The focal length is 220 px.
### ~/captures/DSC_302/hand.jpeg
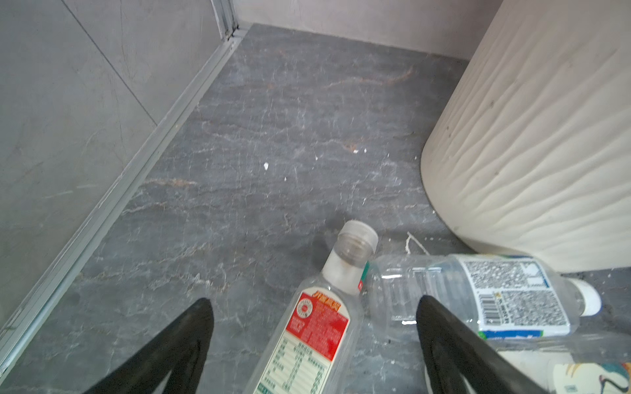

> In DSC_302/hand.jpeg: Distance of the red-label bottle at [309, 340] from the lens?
It's roughly 16.0cm from the lens.
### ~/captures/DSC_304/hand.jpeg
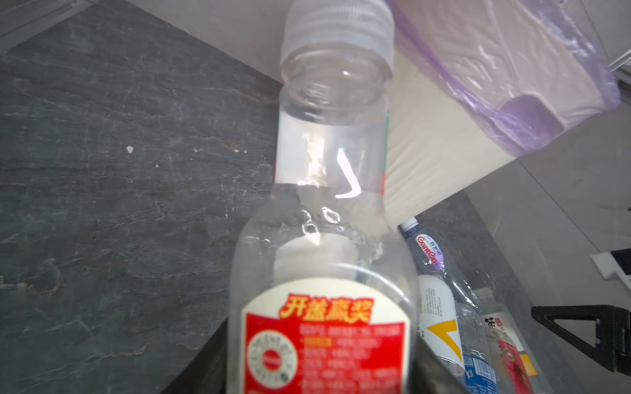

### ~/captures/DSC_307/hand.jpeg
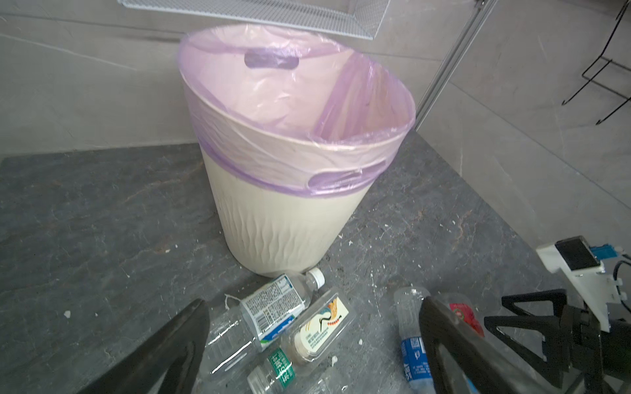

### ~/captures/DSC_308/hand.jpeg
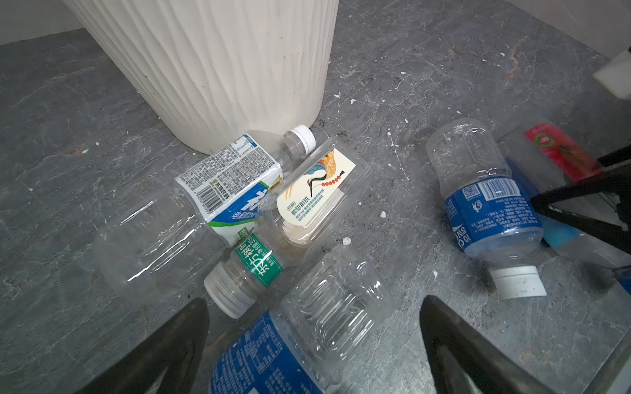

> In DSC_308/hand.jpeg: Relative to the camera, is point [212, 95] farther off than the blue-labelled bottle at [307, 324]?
yes
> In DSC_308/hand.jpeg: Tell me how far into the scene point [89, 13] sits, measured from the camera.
About 14.2cm.
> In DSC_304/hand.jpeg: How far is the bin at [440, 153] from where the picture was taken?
Around 22.4cm.
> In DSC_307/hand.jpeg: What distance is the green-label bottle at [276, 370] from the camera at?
Looks like 27.5cm.
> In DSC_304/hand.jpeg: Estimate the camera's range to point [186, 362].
Around 18.9cm.
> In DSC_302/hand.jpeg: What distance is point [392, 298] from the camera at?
About 17.7cm from the camera.
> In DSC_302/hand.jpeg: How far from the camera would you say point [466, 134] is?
21.0cm.
